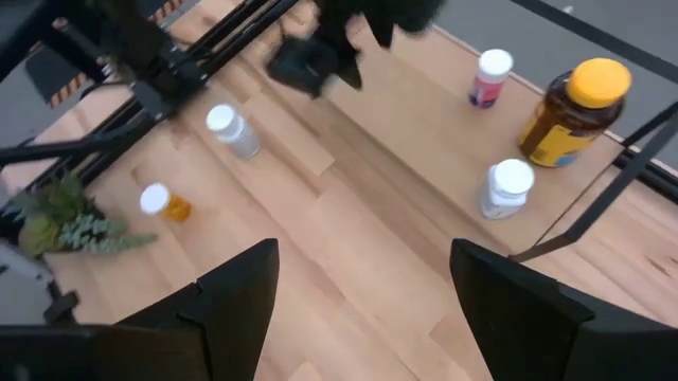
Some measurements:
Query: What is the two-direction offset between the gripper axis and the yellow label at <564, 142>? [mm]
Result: right by 236 mm; down by 24 mm
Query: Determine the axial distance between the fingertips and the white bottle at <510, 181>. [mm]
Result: 242 mm
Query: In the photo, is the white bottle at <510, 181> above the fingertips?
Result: yes
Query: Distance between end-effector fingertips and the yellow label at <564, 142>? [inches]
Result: 14.2 in
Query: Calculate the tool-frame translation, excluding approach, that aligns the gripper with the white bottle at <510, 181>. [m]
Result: right by 0.169 m; down by 0.059 m
